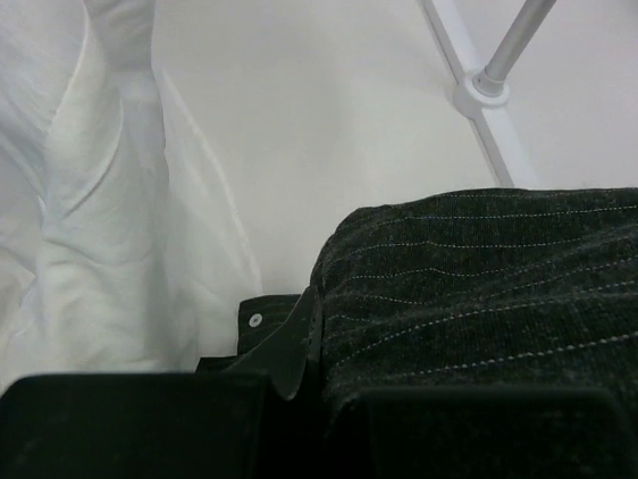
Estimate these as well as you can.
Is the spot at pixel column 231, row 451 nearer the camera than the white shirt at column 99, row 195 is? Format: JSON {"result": true}
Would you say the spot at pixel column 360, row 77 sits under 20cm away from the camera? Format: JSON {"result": false}
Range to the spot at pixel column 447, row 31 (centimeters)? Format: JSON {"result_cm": 54.8}
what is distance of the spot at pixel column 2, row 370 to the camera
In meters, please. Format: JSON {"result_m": 0.255}
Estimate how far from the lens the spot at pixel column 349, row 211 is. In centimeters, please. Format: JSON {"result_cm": 42.7}
